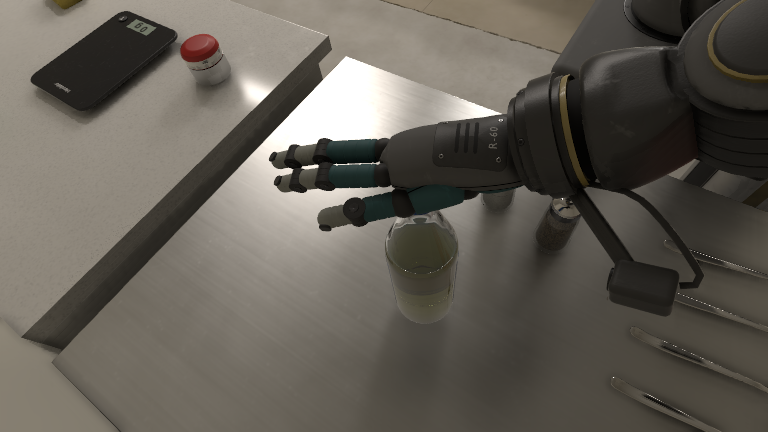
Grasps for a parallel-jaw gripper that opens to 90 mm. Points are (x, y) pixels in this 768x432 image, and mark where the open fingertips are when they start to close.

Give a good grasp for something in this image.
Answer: [[182, 71], [229, 50]]

